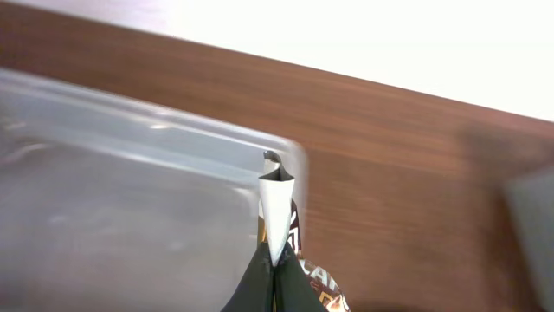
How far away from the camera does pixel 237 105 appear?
1.294 feet

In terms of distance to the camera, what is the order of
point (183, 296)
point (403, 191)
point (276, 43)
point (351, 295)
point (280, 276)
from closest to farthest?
point (280, 276) < point (183, 296) < point (351, 295) < point (403, 191) < point (276, 43)

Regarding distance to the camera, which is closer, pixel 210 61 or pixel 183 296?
pixel 183 296

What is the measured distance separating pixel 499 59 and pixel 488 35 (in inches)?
2.14

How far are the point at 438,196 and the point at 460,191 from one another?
0.039 meters

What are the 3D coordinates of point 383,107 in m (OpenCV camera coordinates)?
(0.167, -0.077, 0.439)

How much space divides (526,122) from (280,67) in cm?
43.4

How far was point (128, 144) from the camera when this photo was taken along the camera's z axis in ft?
1.080

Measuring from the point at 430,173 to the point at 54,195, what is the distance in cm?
46.8

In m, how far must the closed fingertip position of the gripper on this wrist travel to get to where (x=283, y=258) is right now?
0.018

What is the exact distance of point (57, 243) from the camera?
276 mm

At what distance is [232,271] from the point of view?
0.291 metres

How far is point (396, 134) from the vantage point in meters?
0.419

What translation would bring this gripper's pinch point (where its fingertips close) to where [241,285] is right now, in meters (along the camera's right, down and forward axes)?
(-0.007, -0.004, -0.030)

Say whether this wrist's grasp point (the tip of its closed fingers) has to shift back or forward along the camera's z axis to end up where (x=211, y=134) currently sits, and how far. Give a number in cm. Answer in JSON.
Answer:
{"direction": "forward", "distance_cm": 18.4}

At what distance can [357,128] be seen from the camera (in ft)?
1.350

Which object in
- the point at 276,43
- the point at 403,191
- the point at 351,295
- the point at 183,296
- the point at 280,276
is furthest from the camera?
the point at 276,43

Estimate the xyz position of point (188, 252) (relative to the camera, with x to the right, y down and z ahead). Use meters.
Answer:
(-0.093, 0.100, 0.293)

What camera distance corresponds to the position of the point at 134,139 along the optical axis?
320mm

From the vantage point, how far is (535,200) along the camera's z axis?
0.359m

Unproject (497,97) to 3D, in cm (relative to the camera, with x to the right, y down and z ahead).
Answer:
(36.5, -9.9, 46.1)

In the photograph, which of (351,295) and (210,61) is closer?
(351,295)

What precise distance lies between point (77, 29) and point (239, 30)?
240 millimetres

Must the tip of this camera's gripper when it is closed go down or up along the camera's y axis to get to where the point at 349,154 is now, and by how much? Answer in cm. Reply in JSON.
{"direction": "up", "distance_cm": 3.7}

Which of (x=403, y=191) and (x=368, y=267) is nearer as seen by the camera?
(x=368, y=267)

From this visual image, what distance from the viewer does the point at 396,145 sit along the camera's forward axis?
1.343 feet

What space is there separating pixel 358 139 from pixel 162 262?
293 millimetres
